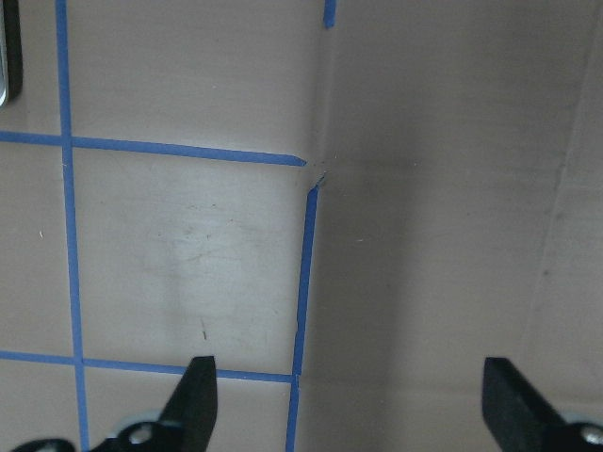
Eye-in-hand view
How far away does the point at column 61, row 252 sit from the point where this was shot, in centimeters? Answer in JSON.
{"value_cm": 43.6}

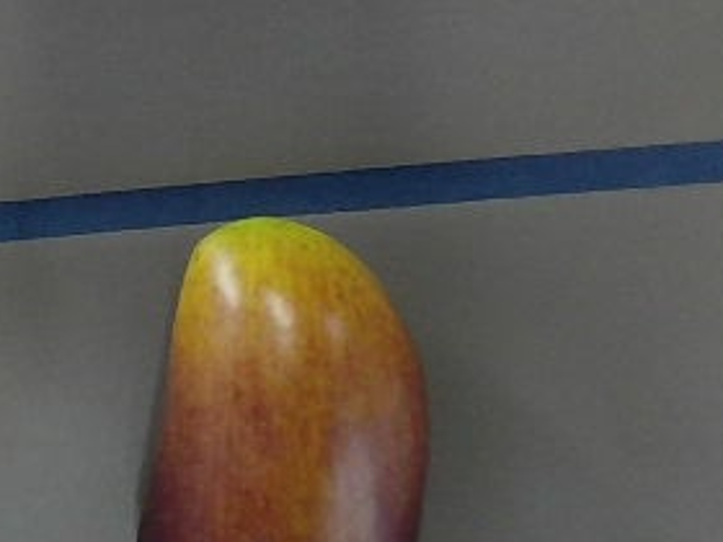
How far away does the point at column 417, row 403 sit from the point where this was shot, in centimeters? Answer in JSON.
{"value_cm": 25.9}

